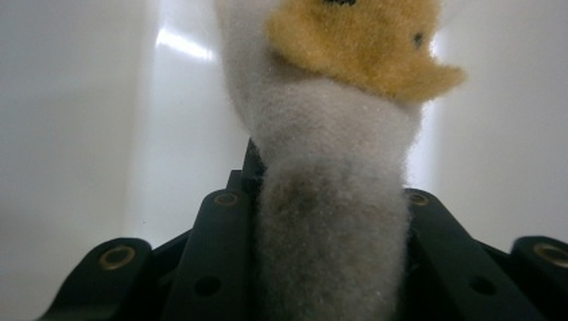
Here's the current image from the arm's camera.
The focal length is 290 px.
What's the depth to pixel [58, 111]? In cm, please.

14.6 centimetres

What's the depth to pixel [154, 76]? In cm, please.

15.8 centimetres

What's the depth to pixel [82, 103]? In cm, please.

14.9 centimetres

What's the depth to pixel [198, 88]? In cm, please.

16.3 centimetres

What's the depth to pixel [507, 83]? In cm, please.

21.1 centimetres

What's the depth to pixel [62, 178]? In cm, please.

14.6 centimetres

